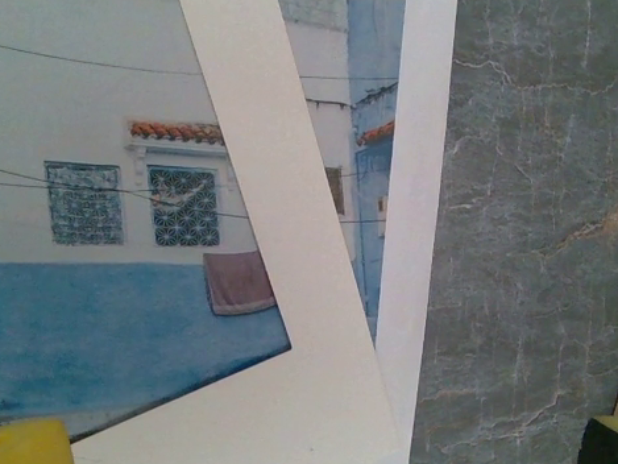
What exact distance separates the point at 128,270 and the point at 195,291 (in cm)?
1.8

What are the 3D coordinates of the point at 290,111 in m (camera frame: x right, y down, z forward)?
(-0.005, -0.033, 0.143)

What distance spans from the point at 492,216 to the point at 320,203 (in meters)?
0.07

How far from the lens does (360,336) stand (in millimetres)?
161

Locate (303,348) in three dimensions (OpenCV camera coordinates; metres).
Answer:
(-0.002, 0.035, 0.155)

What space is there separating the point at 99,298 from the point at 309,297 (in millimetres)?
58

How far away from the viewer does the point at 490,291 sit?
181 millimetres

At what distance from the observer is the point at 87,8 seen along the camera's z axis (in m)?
0.12

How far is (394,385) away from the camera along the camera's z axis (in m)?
0.17

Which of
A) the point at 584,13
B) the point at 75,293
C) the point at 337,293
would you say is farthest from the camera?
the point at 584,13

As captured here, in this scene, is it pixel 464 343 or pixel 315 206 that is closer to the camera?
pixel 315 206

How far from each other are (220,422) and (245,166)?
0.07 m

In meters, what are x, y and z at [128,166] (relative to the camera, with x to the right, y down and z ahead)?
(-0.045, -0.016, 0.131)

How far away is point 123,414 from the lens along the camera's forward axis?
140mm

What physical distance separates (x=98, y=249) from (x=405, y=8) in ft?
0.35

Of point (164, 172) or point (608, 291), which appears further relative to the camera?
point (608, 291)

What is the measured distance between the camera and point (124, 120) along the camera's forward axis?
0.425 ft

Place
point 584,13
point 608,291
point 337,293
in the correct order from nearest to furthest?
point 337,293 < point 584,13 < point 608,291

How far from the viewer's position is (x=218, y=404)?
0.487ft

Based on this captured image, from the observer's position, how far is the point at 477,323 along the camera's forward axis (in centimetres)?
18.1

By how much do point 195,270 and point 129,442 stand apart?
0.05 meters

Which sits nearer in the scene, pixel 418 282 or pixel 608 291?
pixel 418 282

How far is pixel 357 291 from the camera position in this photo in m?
0.16
